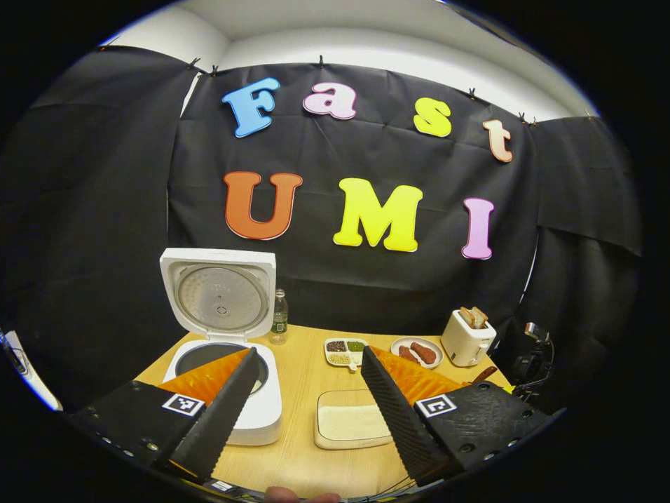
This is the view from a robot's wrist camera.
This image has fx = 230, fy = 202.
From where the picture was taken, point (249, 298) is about 417mm away.
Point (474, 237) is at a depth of 807mm.
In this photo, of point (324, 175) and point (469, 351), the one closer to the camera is point (469, 351).
